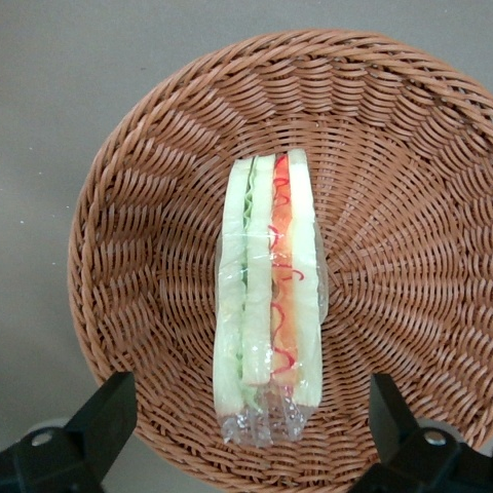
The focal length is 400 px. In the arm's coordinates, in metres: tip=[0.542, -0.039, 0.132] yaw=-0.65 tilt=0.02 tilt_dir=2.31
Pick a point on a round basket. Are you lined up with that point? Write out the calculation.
Round basket: at (448, 205)
Where the gripper would land: (256, 373)
Gap right in the picture ≈ 0.121 m
Gap up in the picture ≈ 0.064 m
Picture right, in the arm's axes = (cos(yaw), sin(yaw)) = (cos(-0.65), sin(-0.65)) = (0.796, -0.605)
Picture up, in the arm's axes = (-sin(yaw), cos(yaw)) = (0.605, 0.796)
Move = gap right * picture right + gap up * picture up = 0.121 * (0.796, -0.605) + 0.064 * (0.605, 0.796) = (0.135, -0.022) m
New position = tip + move = (0.542, -0.039) + (0.135, -0.022) = (0.677, -0.061) m
Distance to move = sqrt(0.135^2 + (-0.022)^2) = 0.137 m
Lined up (within 0.02 m)? 0.137 >= 0.02, so no
